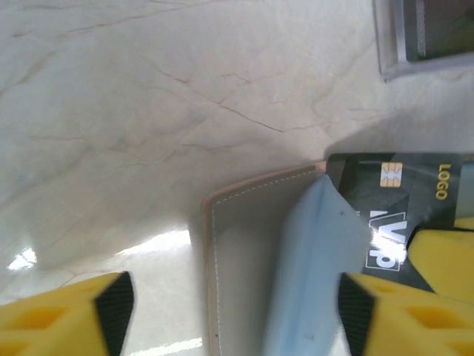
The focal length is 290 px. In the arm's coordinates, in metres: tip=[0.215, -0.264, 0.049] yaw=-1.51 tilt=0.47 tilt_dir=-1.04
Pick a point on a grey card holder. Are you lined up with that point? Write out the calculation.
Grey card holder: at (246, 213)
Going straight down, the gripper lands at: (201, 245)
Offset right in the image ≈ 0.021 m
Offset up in the image ≈ 0.012 m
Image right, in the arm's axes = (cos(yaw), sin(yaw)) = (cos(-1.51), sin(-1.51)) = (0.061, -0.998)
Image up, in the arm's axes = (-sin(yaw), cos(yaw)) = (0.998, 0.061)
Move = offset right × image right + offset up × image up = 0.021 × (0.061, -0.998) + 0.012 × (0.998, 0.061) = (0.013, -0.020) m
New position = tip + move = (0.215, -0.264) + (0.013, -0.020) = (0.228, -0.284) m
Distance to move = √(0.013² + (-0.020)²) = 0.024 m
Lined up (within 0.02 m)? 0.024 ≥ 0.02, so no
